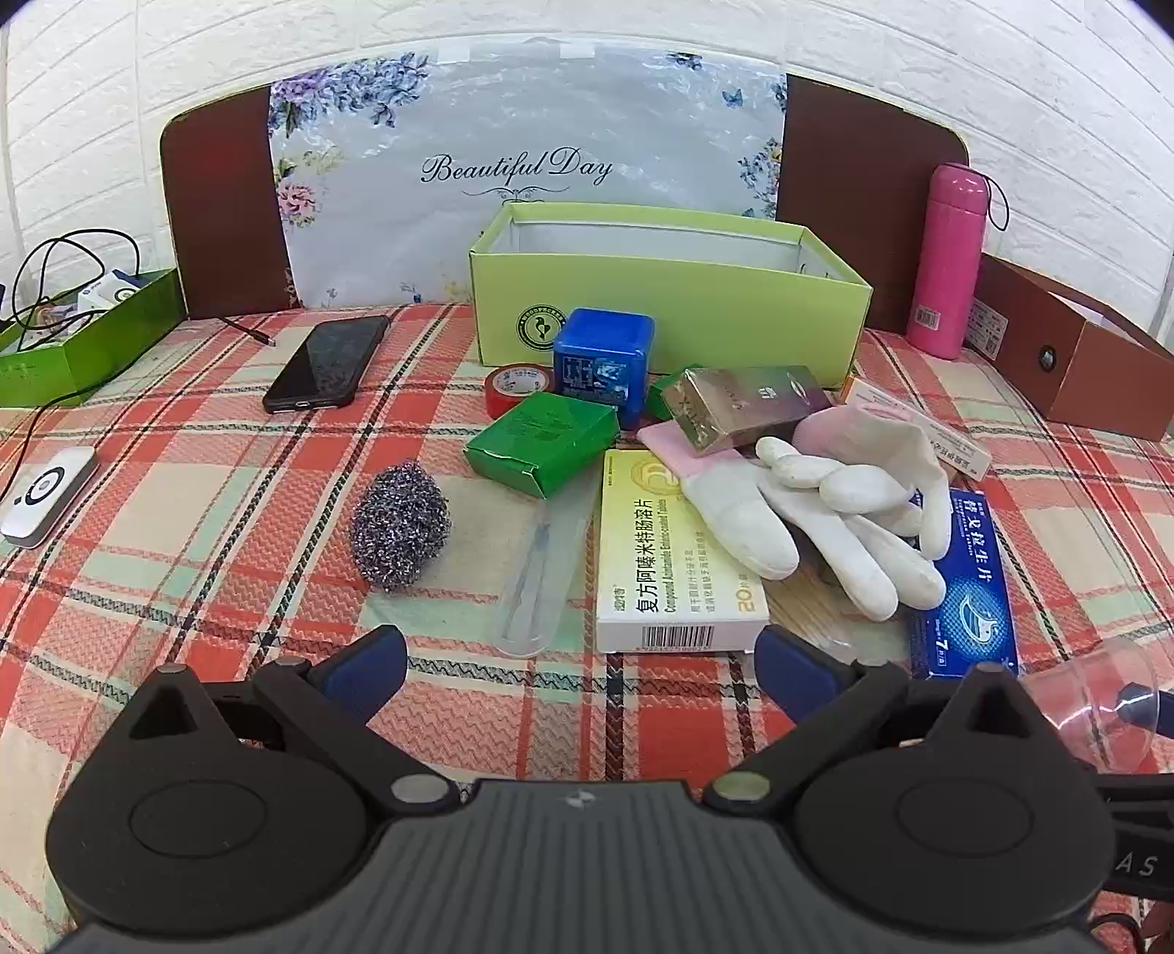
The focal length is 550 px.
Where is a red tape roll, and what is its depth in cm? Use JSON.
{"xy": [514, 386], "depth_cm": 33.9}
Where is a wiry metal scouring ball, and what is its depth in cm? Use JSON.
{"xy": [400, 518], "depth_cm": 22.4}
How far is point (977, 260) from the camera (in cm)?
39.1
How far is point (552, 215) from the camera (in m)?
0.449
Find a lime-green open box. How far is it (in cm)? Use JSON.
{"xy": [661, 294], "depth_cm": 34.1}
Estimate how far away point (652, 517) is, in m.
0.246
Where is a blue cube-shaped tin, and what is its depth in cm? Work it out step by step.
Pixel: (602, 364)
Endpoints: (553, 361), (647, 374)
Apparent size = √((647 - 553)² + (374 - 361)²) = 95 px
Physical size ≈ 5.5 cm
Depth = focal length · physical size / apparent size = 550 · 5.5 / 95 = 31.8 cm
